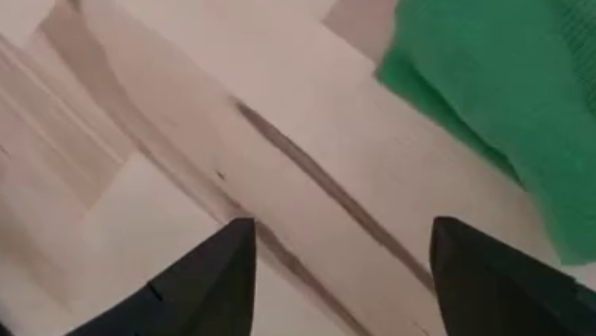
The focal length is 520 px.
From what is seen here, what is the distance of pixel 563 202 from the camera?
15.2cm

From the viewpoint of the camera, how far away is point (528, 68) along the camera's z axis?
0.165 metres

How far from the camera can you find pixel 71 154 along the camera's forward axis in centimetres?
22.7

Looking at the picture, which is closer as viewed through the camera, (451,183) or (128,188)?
(451,183)

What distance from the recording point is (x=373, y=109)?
20.2 centimetres

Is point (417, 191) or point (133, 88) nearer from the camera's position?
point (417, 191)

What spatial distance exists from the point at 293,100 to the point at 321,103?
0.012 m

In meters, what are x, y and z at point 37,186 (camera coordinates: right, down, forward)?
(-0.115, 0.008, 0.230)

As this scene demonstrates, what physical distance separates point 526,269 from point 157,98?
17.5 cm

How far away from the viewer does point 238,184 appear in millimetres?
212

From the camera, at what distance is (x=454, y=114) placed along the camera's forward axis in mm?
194

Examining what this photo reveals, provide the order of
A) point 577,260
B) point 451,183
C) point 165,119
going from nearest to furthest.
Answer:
point 577,260 < point 451,183 < point 165,119

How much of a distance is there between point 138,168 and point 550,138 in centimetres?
15.8

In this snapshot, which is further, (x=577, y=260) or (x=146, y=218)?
(x=146, y=218)

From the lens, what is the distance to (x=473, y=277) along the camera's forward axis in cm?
8.9

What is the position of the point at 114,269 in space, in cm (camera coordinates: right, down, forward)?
(-7.8, 4.3, 22.2)

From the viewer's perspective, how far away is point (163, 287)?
0.073 m

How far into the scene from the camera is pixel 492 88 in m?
0.165

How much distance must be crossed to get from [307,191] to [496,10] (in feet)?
0.313

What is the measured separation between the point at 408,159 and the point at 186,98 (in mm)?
94

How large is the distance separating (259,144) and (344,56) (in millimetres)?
49

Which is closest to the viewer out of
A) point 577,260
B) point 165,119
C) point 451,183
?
point 577,260

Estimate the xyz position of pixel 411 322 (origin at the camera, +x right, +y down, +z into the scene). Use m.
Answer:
(0.043, 0.059, 0.199)
